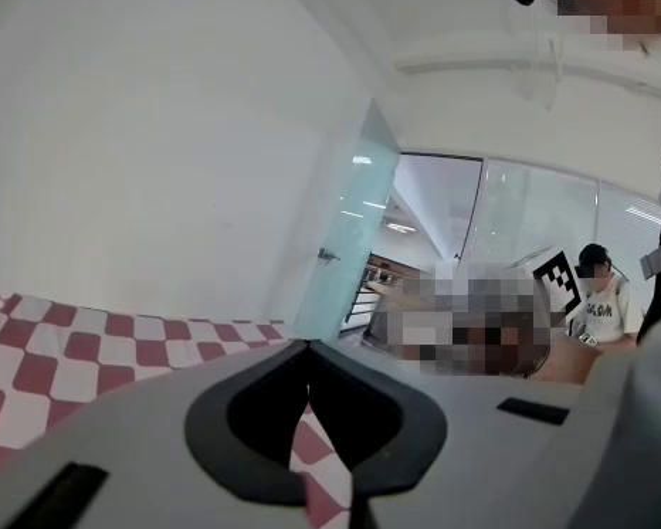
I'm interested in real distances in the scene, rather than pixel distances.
**I'm wondering how far the spot at (491, 229) is from the spot at (305, 75).**
approx. 1.97 metres

**camera to the spot at (251, 121) distance pls**
approx. 0.94 metres

**In terms of distance to the camera, which is greater: the spot at (305, 75) or the spot at (332, 280)?**
the spot at (332, 280)

**Depth of the spot at (491, 229) from the viewer?**
approx. 1.72 metres

**Nearer to camera: the spot at (258, 312), or the spot at (448, 115)?**
the spot at (258, 312)

**How far does the spot at (331, 264) lie from the point of view of this shot?**
approx. 1.79 metres

